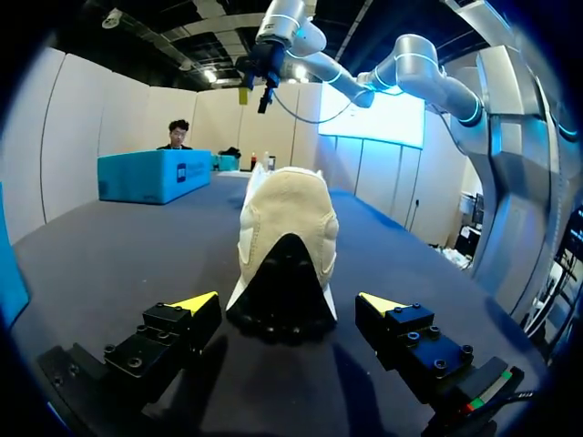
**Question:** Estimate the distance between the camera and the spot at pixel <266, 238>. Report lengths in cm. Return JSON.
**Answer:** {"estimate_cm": 11.3}

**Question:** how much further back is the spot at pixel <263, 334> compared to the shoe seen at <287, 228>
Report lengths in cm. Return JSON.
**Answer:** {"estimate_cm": 2.4}

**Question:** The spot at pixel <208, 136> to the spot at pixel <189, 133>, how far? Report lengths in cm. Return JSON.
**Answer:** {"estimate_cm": 35.4}

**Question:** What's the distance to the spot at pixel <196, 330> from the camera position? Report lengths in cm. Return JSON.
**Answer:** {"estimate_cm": 7.1}

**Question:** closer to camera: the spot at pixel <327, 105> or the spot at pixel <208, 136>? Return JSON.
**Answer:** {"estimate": "spot at pixel <327, 105>"}

